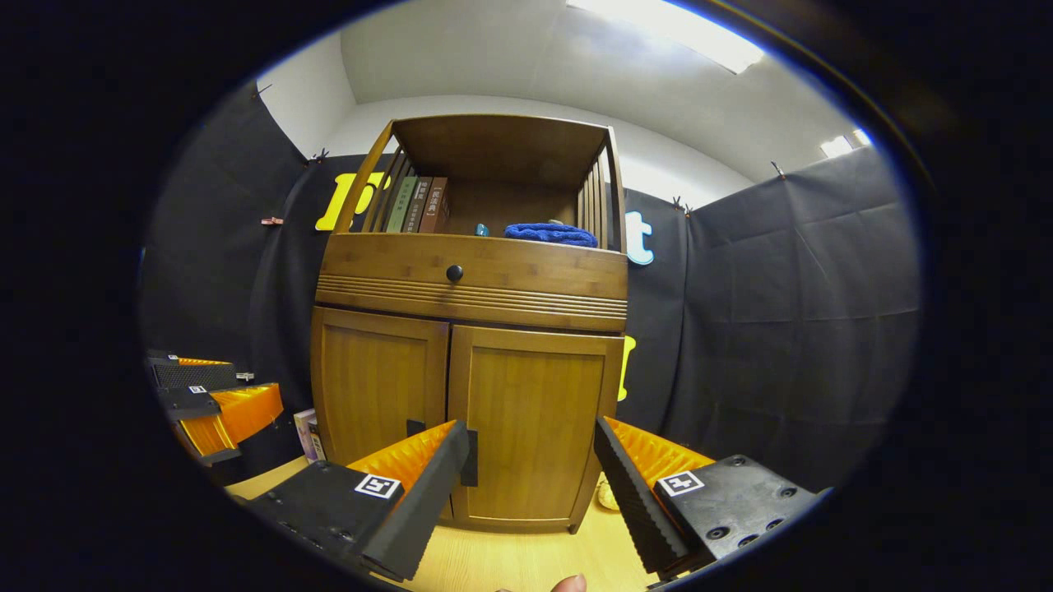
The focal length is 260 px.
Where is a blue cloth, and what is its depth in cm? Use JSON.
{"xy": [549, 233], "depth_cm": 50.0}
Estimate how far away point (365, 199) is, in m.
0.761
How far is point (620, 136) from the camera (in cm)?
123.4
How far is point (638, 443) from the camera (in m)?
0.101
